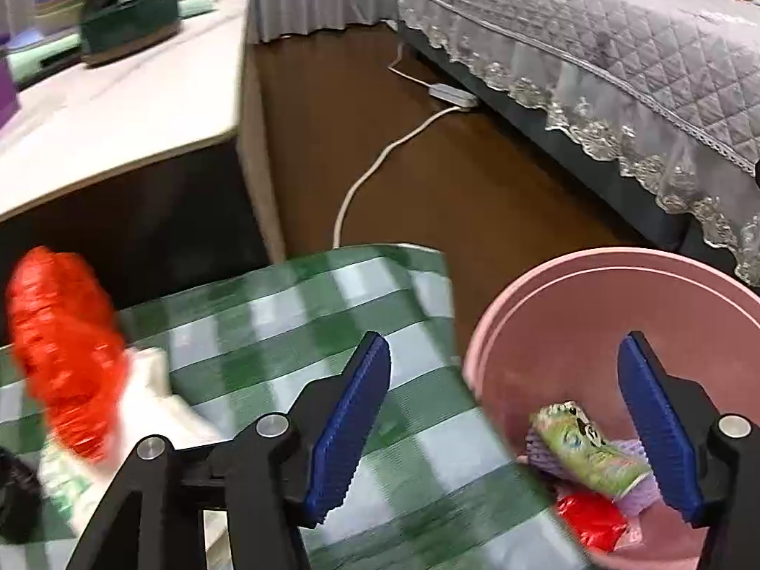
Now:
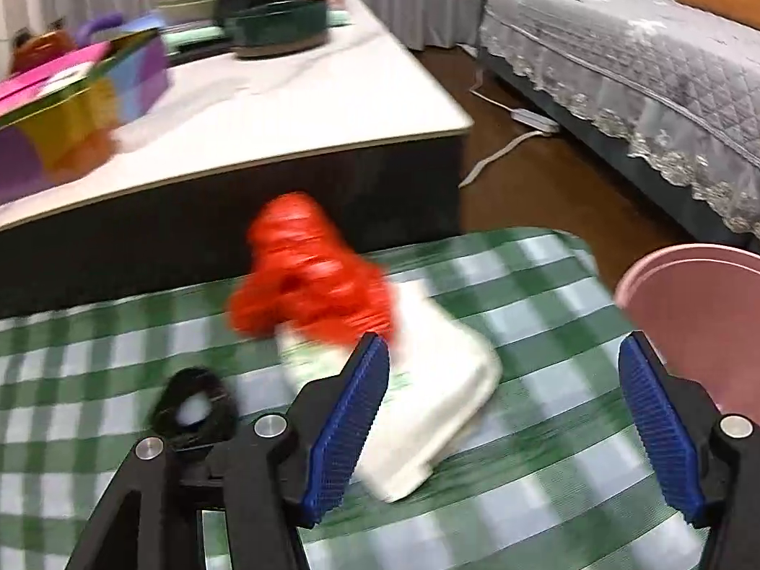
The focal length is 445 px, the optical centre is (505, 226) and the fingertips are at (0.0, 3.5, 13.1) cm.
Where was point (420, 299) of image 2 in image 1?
[145, 385]
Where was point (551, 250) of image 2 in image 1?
[375, 281]
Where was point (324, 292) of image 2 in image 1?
[47, 380]
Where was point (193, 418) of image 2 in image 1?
[0, 501]
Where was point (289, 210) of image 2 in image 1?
[26, 272]
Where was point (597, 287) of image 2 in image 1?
[430, 336]
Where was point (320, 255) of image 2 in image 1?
[43, 332]
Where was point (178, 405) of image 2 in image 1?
out of view
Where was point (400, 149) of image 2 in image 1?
[183, 164]
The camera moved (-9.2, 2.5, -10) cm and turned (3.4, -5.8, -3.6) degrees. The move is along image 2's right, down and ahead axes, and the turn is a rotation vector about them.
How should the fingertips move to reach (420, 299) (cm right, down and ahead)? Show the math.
Same point in image 1: (145, 385)
Lens distortion: too large to triangulate
Depth by eye ≈ 24.2 cm
Right of the camera ≈ -4.7 cm
Down from the camera ≈ 4.1 cm
From the fingertips = (right, down, depth) − fingertips = (-4.7, 4.1, 24.2) − (0.0, 3.5, 13.1) = (-4.7, 0.6, 11.1) cm
Between the fingers? no
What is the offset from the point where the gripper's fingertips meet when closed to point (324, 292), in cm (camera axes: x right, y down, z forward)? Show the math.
Same point in image 1: (47, 380)
Lens distortion: too large to triangulate
Depth by eye ≈ 21.5 cm
Right of the camera ≈ -9.4 cm
Down from the camera ≈ 3.4 cm
From the fingertips = (right, down, depth) − fingertips = (-9.4, 3.4, 21.5) − (0.0, 3.5, 13.1) = (-9.4, -0.1, 8.4) cm
Between the fingers? no
